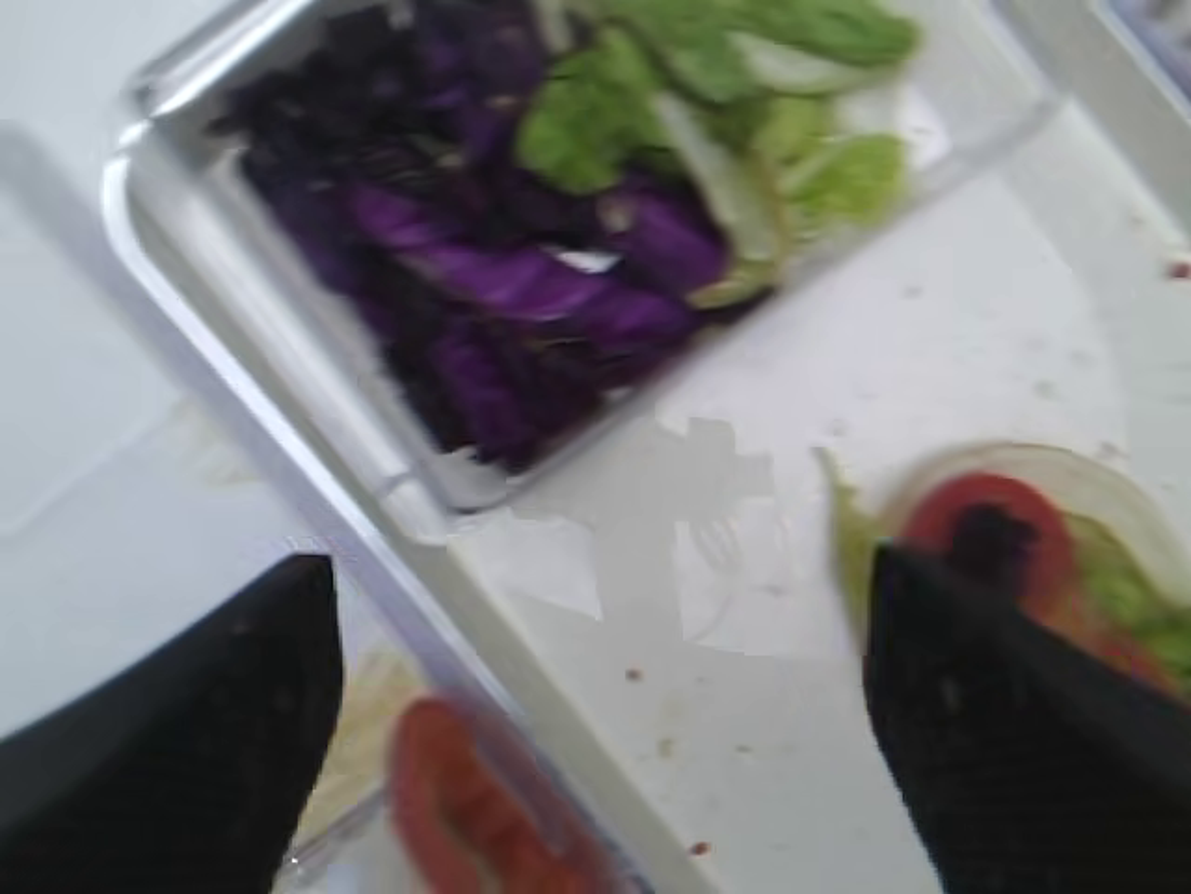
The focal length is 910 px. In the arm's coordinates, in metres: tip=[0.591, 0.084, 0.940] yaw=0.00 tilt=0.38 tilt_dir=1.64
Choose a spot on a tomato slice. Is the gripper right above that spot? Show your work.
Tomato slice: at (443, 790)
Going straight down, the gripper lands at: (609, 500)
Error right in the image ≈ -0.044 m
Error up in the image ≈ -0.073 m
Image right, in the arm's axes = (cos(yaw), sin(yaw)) = (cos(0.00), sin(0.00)) = (1.000, 0.000)
Image up, in the arm's axes = (-sin(yaw), cos(yaw)) = (0.000, 1.000)
Move = error right × image right + error up × image up = -0.044 × (1.000, 0.000) + (-0.073) × (0.000, 1.000) = (-0.044, -0.073) m
New position = tip + move = (0.591, 0.084) + (-0.044, -0.073) = (0.547, 0.011) m
Distance to move = √((-0.044)² + (-0.073)²) = 0.085 m
Lined up (within 0.02 m)? 0.085 ≥ 0.02, so no
